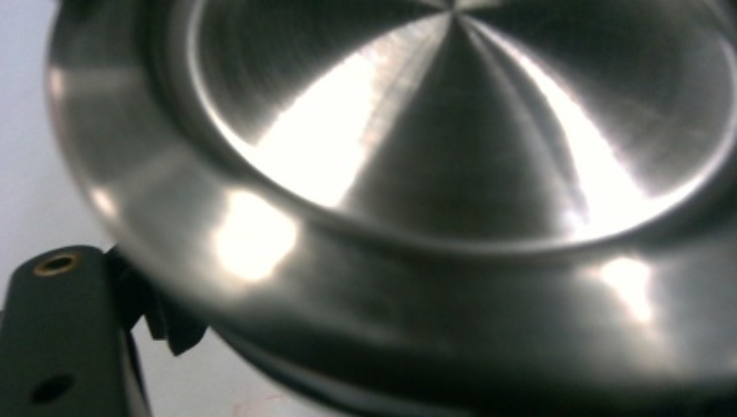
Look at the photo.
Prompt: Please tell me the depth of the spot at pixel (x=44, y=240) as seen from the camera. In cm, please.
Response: 21 centimetres

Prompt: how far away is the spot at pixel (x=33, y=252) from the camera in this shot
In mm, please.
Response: 210 millimetres

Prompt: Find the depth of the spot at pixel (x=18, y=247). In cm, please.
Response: 21 centimetres

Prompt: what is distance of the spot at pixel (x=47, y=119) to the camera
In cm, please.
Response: 26 centimetres

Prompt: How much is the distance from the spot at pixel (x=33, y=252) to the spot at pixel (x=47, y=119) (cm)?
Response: 11 centimetres

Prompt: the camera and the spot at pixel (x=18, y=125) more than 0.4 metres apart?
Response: no

